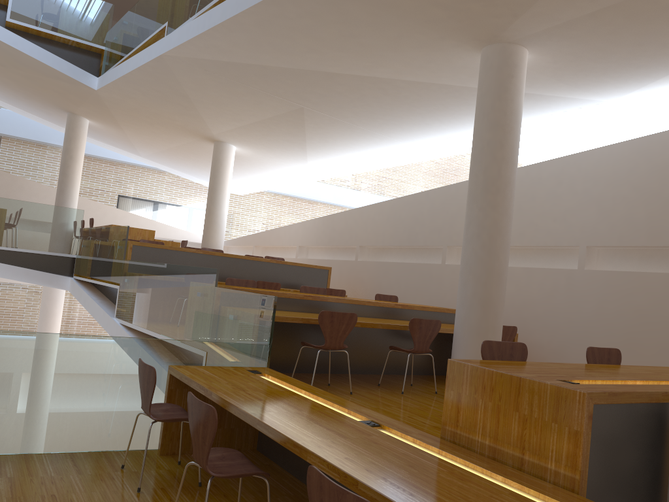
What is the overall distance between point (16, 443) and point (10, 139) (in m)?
11.7

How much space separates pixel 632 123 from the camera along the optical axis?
6.23m

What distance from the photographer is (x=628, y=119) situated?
6268 mm

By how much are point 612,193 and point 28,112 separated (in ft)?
41.4

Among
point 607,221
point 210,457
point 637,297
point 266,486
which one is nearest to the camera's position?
point 210,457

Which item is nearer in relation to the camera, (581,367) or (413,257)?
(581,367)

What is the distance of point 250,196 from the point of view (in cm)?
1470

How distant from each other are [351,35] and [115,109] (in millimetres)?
6654

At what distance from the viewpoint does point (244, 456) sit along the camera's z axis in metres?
2.91

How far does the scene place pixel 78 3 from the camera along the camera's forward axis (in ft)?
31.7

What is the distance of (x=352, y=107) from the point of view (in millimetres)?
7929

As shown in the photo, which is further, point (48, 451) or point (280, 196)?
point (280, 196)

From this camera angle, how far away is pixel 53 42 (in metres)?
9.73

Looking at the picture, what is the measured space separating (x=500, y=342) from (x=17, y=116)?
44.1ft

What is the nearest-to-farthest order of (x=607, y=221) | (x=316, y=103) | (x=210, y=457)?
1. (x=210, y=457)
2. (x=607, y=221)
3. (x=316, y=103)

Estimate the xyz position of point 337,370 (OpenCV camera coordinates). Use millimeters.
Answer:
(31, 1244, 6014)

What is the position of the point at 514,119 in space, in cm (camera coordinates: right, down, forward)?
(163, -118, 524)

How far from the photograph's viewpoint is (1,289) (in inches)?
519

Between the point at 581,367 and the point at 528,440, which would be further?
the point at 581,367

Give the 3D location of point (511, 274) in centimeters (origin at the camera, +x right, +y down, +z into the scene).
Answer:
(220, 29, 721)

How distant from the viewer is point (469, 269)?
205 inches

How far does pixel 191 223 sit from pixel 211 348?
38.6ft

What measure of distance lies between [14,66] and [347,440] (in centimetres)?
1022
